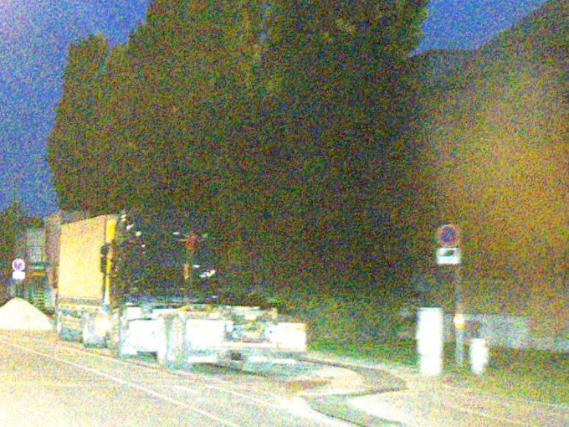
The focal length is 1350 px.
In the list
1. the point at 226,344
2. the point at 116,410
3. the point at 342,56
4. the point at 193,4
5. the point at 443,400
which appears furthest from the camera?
the point at 193,4

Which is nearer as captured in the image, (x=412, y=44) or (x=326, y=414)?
(x=326, y=414)

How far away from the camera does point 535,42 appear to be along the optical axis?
3563 centimetres

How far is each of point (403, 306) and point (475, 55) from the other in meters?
7.15

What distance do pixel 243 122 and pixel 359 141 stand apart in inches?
355

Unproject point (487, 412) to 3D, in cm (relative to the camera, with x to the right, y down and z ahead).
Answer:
(272, 257, 1875)

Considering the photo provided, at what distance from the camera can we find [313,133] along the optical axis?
4036cm

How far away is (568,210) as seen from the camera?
32.6m

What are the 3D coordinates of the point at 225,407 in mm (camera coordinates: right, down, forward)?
(-886, 2785, 20364)

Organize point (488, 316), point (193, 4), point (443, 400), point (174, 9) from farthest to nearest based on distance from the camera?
point (174, 9), point (193, 4), point (488, 316), point (443, 400)

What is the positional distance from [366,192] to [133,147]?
26.9 metres

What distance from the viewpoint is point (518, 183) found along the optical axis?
34731 millimetres

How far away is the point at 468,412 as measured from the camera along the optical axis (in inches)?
741

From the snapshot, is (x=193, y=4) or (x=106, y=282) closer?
(x=106, y=282)

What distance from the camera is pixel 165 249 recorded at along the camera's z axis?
112 ft

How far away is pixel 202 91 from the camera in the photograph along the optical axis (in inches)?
1913

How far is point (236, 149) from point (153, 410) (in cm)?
3132

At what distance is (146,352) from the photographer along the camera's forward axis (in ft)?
105

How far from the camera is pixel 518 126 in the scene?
35.0 metres

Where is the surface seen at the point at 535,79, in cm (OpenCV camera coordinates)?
(597, -306, 3391)

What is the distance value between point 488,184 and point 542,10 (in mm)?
5481

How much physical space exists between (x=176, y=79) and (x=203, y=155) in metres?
3.56
